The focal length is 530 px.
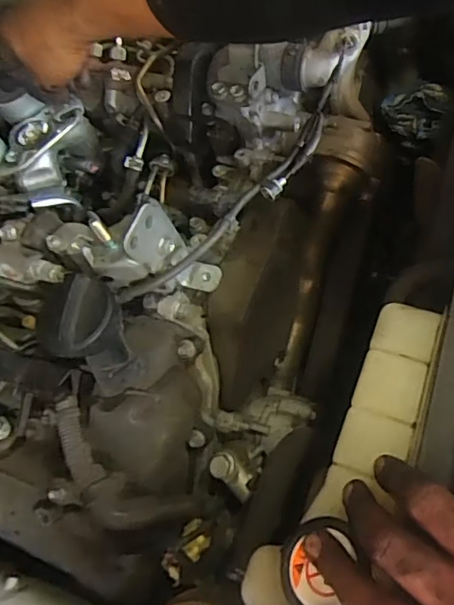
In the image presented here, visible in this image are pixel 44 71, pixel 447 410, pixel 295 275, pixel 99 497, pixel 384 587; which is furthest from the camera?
pixel 295 275

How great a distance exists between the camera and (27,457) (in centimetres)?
53.4

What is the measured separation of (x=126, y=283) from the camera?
0.457 metres

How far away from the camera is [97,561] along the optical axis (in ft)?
1.714

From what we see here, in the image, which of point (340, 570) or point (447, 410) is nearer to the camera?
point (340, 570)

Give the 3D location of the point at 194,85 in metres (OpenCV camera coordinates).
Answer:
(-0.036, -0.245, 0.567)

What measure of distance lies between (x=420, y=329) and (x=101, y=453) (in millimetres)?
272

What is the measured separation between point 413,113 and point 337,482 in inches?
23.05

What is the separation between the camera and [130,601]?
1.844 ft

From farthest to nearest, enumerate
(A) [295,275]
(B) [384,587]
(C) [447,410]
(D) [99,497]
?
(A) [295,275], (D) [99,497], (C) [447,410], (B) [384,587]

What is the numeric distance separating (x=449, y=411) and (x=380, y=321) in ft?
0.266

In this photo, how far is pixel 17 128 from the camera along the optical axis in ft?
2.005

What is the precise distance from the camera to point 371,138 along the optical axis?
0.568 meters

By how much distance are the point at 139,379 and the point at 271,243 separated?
0.573ft

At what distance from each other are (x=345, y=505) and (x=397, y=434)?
54mm

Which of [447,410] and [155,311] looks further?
[155,311]

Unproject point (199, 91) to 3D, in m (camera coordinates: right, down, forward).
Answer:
(-0.031, -0.242, 0.575)

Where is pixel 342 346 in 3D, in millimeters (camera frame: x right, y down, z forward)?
(147, 50, 661)

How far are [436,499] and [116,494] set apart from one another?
24.5 centimetres

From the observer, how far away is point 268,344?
598 mm

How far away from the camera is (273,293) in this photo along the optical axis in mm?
548

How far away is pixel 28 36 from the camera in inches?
17.84

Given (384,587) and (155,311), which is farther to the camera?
(155,311)
